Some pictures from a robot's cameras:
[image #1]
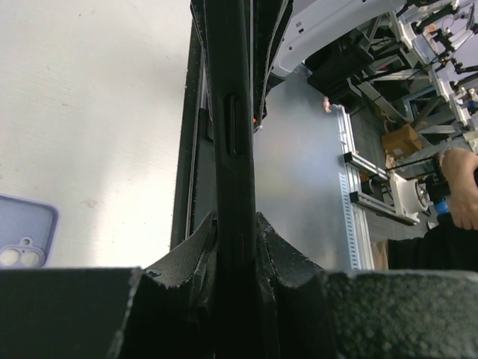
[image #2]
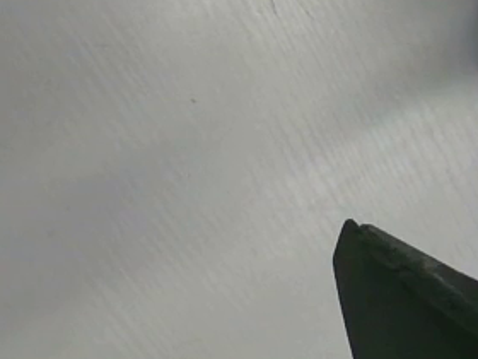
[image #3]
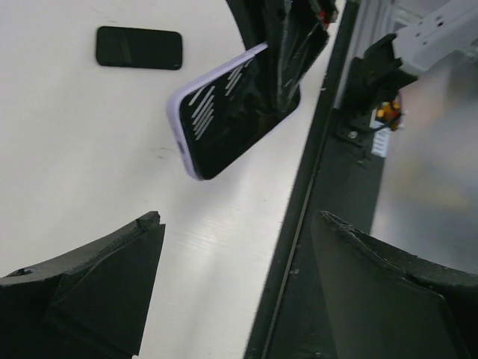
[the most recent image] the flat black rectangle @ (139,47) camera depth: 52.4 centimetres.
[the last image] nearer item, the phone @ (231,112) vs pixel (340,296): Pixel (340,296).
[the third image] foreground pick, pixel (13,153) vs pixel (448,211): Pixel (13,153).
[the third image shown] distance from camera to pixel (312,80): 58.9 centimetres.
